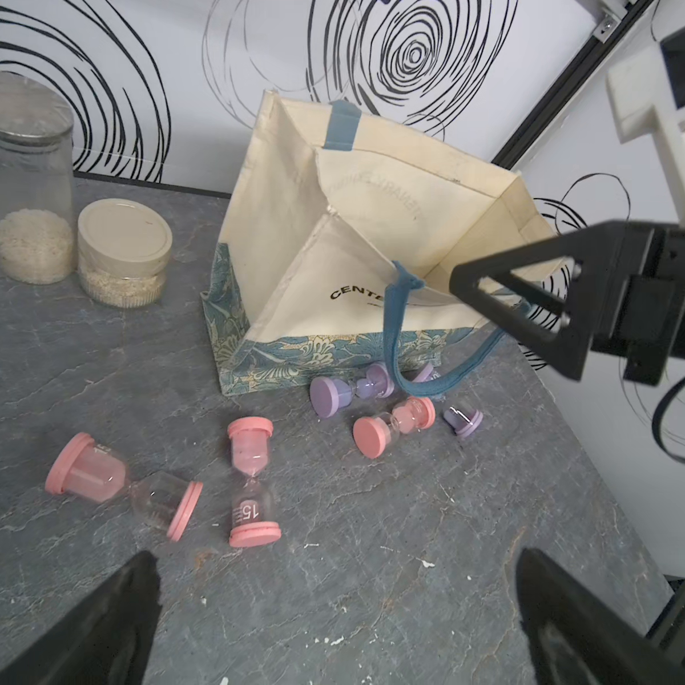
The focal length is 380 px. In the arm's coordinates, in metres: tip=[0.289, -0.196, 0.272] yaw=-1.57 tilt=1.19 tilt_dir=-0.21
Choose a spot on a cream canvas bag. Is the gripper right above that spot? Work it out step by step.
Cream canvas bag: pixel (385, 196)
Going straight down, the gripper lands at: (167, 633)
Gap right in the picture ≈ 0.116 m
Gap up in the picture ≈ 0.387 m
Picture right, in the arm's axes = (cos(yaw), sin(yaw)) = (cos(-1.57), sin(-1.57)) = (0.001, -1.000)
Picture up, in the arm's axes = (-sin(yaw), cos(yaw)) = (1.000, 0.001)
Move = gap right × picture right + gap up × picture up = 0.116 × (0.001, -1.000) + 0.387 × (1.000, 0.001) = (0.387, -0.116) m
Target = tip + move = (0.289, -0.196) + (0.387, -0.116) = (0.676, -0.312) m
Distance to move = √(0.387² + (-0.116)²) = 0.404 m
Lined up (within 0.02 m)? 0.404 ≥ 0.02, so no
